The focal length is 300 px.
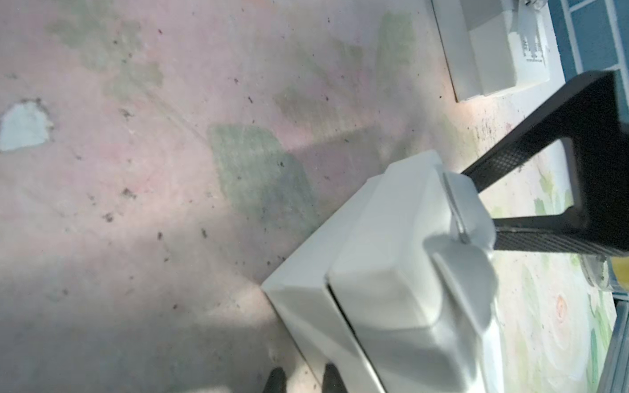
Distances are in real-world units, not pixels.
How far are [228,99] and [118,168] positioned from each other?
39 millimetres

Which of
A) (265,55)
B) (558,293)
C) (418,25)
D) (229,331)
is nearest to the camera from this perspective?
(229,331)

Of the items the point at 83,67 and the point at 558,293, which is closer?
the point at 83,67

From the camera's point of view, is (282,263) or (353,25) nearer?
(282,263)

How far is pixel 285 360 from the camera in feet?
0.322

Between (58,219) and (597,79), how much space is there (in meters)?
0.158

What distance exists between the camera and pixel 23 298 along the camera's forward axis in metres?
0.062

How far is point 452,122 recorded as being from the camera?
0.194m

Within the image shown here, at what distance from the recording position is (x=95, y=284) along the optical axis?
7.0 cm

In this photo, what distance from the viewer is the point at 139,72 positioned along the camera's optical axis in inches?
3.26

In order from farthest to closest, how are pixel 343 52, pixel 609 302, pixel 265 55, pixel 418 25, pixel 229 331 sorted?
1. pixel 609 302
2. pixel 418 25
3. pixel 343 52
4. pixel 265 55
5. pixel 229 331

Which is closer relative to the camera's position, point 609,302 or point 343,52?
point 343,52

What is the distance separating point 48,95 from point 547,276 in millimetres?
343

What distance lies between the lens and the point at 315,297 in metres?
0.087

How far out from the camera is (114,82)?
0.258 ft

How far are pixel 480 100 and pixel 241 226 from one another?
0.208 m

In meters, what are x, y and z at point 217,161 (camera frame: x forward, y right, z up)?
(0.093, -0.031, 0.010)

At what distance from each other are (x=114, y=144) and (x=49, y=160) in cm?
1.4

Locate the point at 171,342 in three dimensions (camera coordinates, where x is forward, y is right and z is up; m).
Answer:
(0.078, -0.038, -0.036)

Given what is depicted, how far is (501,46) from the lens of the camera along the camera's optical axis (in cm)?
17.5

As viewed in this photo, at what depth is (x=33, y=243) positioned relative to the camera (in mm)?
64

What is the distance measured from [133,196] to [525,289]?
0.267 meters

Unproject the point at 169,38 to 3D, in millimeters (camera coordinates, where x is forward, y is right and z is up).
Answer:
(89, -44, 44)
